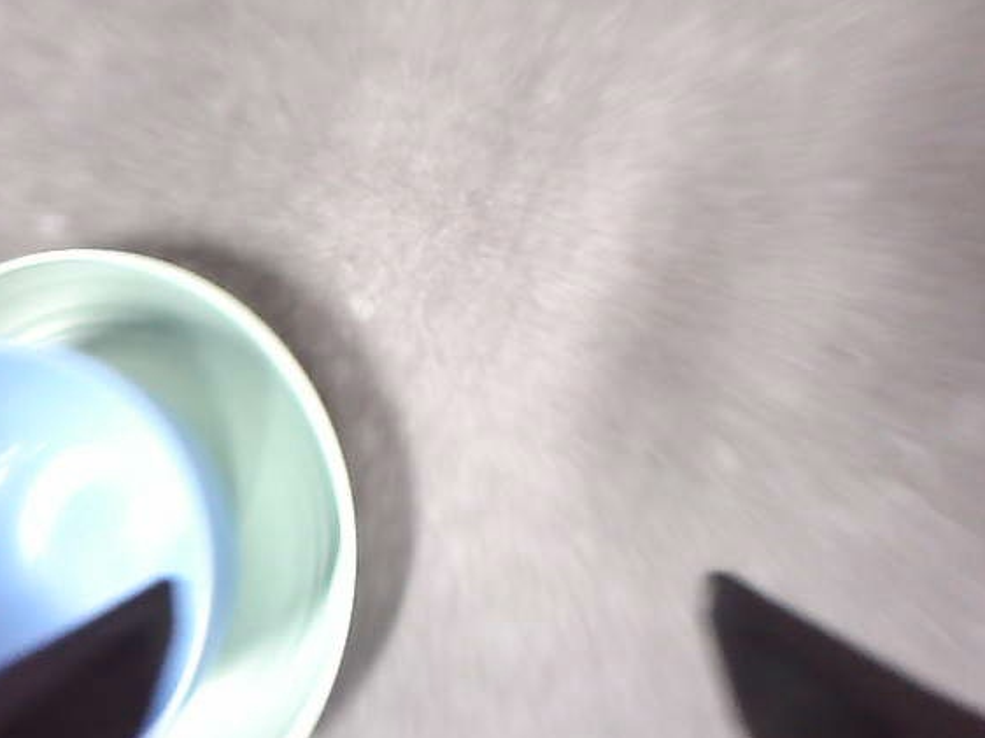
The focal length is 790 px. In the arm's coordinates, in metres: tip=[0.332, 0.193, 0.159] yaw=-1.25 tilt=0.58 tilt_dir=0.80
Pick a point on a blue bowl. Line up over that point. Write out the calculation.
Blue bowl: at (37, 491)
Going straight down, the gripper lands at: (561, 558)
Error right in the picture ≈ -0.171 m
Error up in the picture ≈ 0.020 m
Picture right, in the arm's axes = (cos(yaw), sin(yaw)) = (cos(-1.25), sin(-1.25)) = (0.315, -0.949)
Picture up, in the arm's axes = (-sin(yaw), cos(yaw)) = (0.949, 0.315)
Move = error right · picture right + error up · picture up = -0.171 · (0.315, -0.949) + 0.020 · (0.949, 0.315) = (-0.035, 0.169) m
Target = tip + move = (0.332, 0.193) + (-0.035, 0.169) = (0.297, 0.362) m
Length of the move = √((-0.035)² + 0.169²) = 0.173 m
Lined up to begin with (within 0.02 m)? 0.173 ≥ 0.02, so no
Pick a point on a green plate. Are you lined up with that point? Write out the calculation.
Green plate: at (139, 314)
Going straight down, the gripper lands at: (561, 558)
Error right in the picture ≈ -0.145 m
Error up in the picture ≈ 0.082 m
Picture right, in the arm's axes = (cos(yaw), sin(yaw)) = (cos(-1.25), sin(-1.25)) = (0.315, -0.949)
Picture up, in the arm's axes = (-sin(yaw), cos(yaw)) = (0.949, 0.315)
Move = error right · picture right + error up · picture up = -0.145 · (0.315, -0.949) + 0.082 · (0.949, 0.315) = (0.032, 0.163) m
Target = tip + move = (0.332, 0.193) + (0.032, 0.163) = (0.364, 0.356) m
Length of the move = √(0.032² + 0.163²) = 0.166 m
Lined up (within 0.02 m)? 0.166 ≥ 0.02, so no
